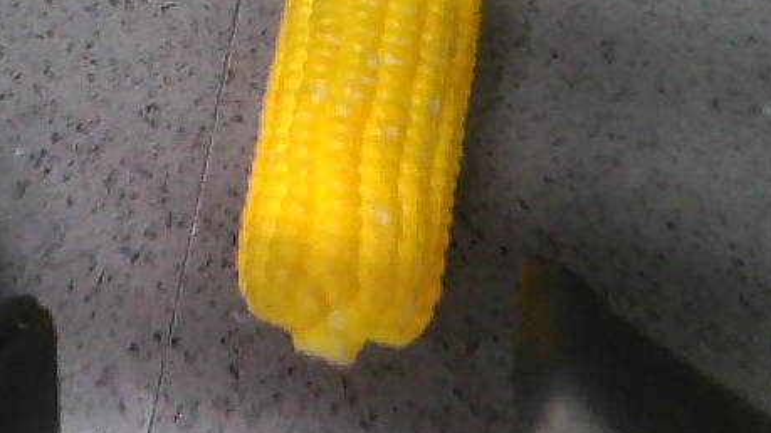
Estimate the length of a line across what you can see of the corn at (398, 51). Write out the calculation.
Actual span ≈ 4.8 cm
Edge pixels: (279, 33), (475, 63)
Span in pixels = √((475 - 279)² + (63 - 33)²) = 198 px
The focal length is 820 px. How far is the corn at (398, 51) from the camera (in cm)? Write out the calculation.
Depth = focal length × actual span / span in pixels = 820 × 4.8 / 198 = 19.9 cm
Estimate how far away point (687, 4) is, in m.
0.23
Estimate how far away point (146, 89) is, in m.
0.23
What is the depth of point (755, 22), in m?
0.23
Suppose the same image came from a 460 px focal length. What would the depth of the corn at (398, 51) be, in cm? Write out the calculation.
Depth = focal length × actual span / span in pixels = 460 × 4.8 / 198 = 11.2 cm
